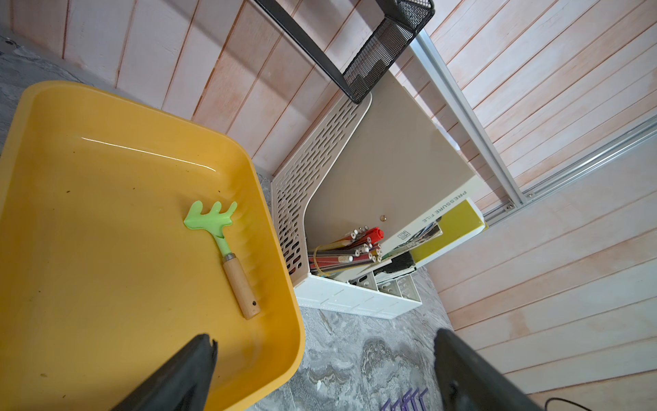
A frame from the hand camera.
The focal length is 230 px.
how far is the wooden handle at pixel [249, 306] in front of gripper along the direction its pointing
6.1 inches more.
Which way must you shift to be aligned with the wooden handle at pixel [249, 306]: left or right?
From what I can see, left.
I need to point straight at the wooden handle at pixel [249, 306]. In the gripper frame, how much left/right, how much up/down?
Move the gripper 3.8 inches left and 6.1 inches down.
